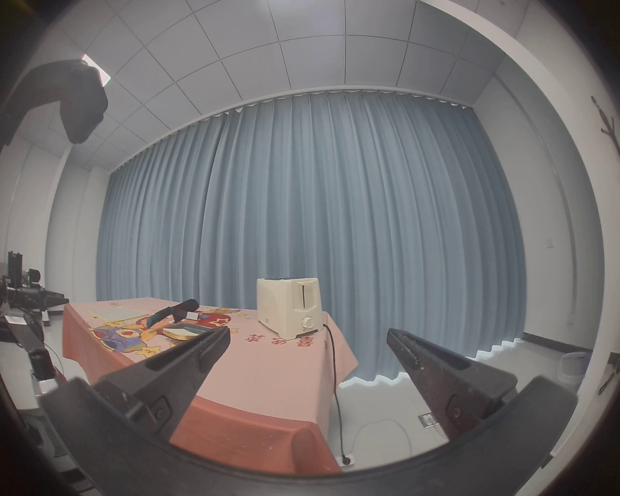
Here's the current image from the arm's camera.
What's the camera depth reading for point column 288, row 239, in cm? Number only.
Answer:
116.6
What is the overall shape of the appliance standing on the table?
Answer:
It is boxy, with slightly rounded edges.
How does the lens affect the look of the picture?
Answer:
It gives a wide fisheye view, with curved lines and dark corners.
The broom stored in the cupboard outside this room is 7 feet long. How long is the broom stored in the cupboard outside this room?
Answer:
The broom is 7 feet long.
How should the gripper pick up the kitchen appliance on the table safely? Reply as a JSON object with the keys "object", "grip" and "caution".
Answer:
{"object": "toaster", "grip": "hold the body firmly by its sides", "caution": "unplug it, let it cool and keep the cord from snagging"}
